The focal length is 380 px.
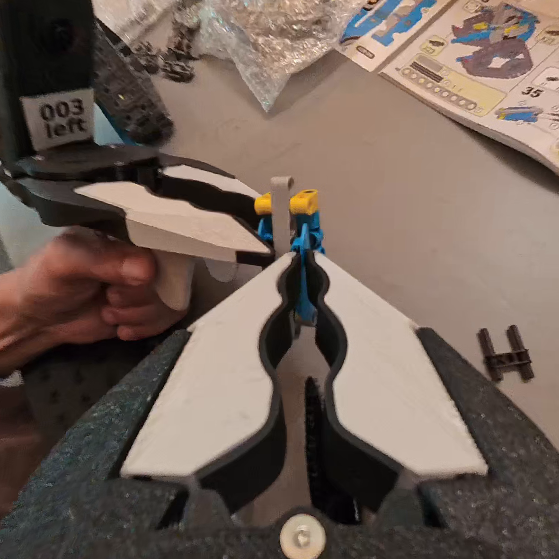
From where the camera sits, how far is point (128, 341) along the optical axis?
0.296 m

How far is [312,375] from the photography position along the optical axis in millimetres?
252

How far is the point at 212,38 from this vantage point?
14.54 inches

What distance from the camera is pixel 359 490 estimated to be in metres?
0.070

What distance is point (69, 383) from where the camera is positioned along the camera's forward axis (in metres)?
0.292

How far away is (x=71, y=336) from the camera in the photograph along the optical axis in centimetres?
27.5

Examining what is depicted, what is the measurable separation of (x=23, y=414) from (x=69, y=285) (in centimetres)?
15.2

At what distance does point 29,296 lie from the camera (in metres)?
0.242

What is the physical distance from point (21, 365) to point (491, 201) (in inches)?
14.44

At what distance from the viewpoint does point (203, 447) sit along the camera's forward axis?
0.221ft

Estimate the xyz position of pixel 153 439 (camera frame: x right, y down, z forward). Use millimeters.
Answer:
(-22, 29, 70)

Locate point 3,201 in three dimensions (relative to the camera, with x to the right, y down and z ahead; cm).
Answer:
(-28.9, -8.0, 43.3)

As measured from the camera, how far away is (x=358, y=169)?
0.967 feet

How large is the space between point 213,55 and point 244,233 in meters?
0.304

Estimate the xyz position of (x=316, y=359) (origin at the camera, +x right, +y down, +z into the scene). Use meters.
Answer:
(0.026, 0.055, 0.255)

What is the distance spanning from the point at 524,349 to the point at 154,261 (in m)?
0.207
